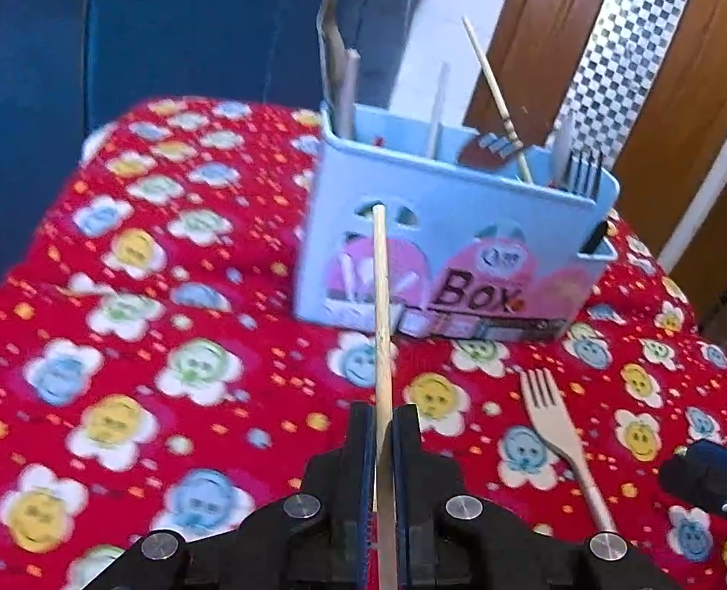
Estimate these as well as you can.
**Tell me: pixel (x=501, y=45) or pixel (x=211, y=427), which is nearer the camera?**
Pixel (x=211, y=427).

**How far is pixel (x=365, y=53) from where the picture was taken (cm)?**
Roughly 126.1 centimeters.

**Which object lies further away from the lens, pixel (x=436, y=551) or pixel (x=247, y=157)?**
Pixel (x=247, y=157).

